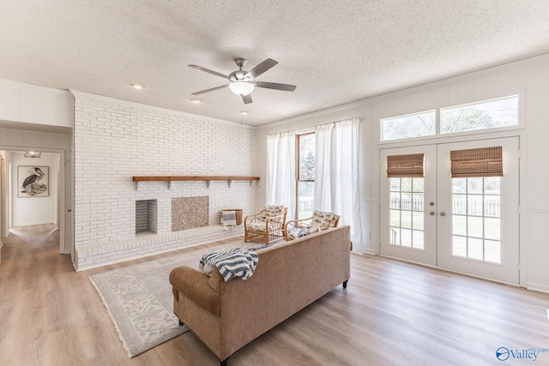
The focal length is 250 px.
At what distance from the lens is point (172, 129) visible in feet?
17.5

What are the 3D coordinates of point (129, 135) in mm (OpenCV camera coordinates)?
(-2768, -920, 4707)

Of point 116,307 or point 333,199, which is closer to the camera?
point 116,307

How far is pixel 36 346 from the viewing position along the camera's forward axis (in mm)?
2098

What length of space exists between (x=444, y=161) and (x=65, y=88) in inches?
243

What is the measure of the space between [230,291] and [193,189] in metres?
4.17

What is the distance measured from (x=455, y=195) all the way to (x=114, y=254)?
5.65 m

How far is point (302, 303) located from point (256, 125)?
5.25 m

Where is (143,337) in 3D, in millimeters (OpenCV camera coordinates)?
(-1178, 1390, 2213)

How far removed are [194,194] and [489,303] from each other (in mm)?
5282

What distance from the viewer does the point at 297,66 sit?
127 inches

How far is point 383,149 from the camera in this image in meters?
4.50

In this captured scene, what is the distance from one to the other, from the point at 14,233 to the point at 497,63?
1070 centimetres

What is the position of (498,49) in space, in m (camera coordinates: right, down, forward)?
(2.61, -1.55, 2.86)

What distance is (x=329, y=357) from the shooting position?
197 centimetres

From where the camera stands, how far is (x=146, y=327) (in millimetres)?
2357

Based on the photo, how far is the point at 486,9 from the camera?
7.12 feet

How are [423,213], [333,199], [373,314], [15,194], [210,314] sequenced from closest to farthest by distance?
[210,314]
[373,314]
[423,213]
[333,199]
[15,194]

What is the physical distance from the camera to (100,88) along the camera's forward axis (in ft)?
13.0

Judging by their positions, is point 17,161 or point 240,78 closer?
point 240,78

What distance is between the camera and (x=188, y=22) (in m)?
2.33

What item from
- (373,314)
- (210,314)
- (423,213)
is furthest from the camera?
(423,213)

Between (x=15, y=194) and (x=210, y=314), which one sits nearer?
(x=210, y=314)
